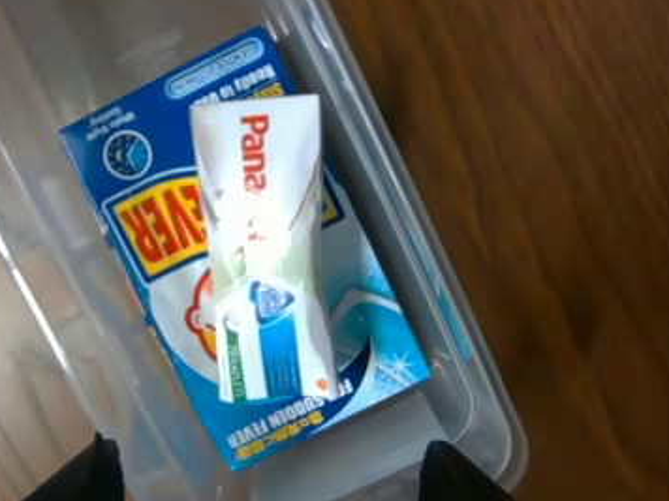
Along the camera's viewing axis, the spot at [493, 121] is 0.300 metres out.
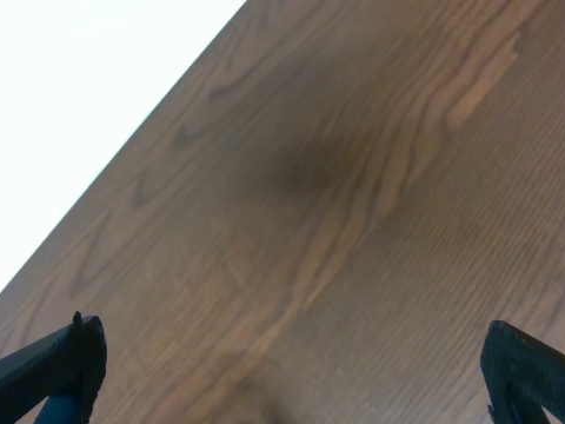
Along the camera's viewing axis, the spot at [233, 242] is 0.423 metres out.
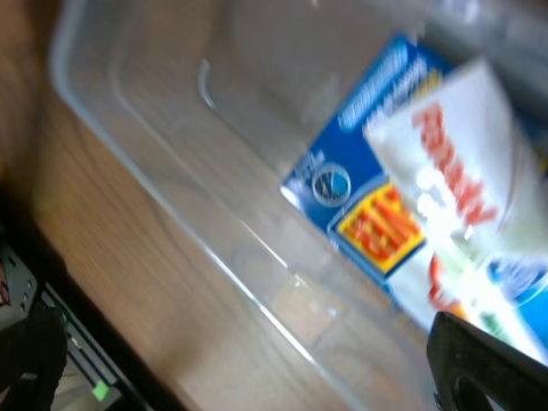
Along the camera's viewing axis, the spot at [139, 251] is 0.324 metres out.
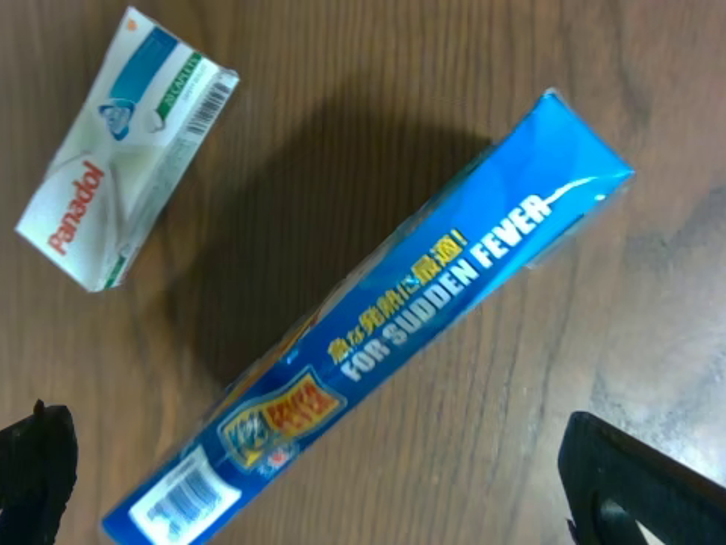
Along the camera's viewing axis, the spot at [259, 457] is 0.124 metres out.
